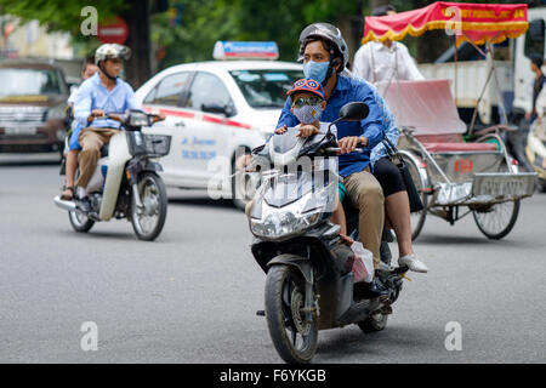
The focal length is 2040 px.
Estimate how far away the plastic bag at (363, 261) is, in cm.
1037.1
